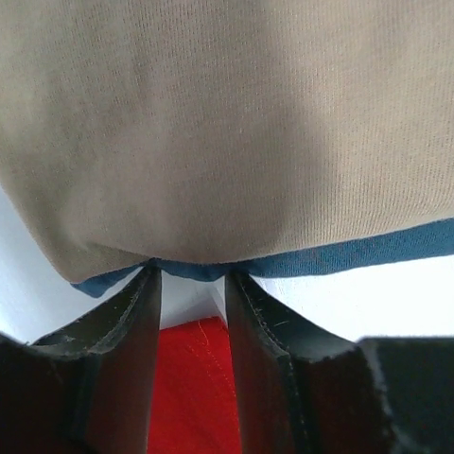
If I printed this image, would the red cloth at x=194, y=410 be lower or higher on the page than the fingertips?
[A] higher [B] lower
[B]
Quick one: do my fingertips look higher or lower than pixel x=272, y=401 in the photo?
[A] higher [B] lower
[A]
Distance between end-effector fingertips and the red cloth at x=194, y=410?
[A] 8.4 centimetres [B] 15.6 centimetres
[A]
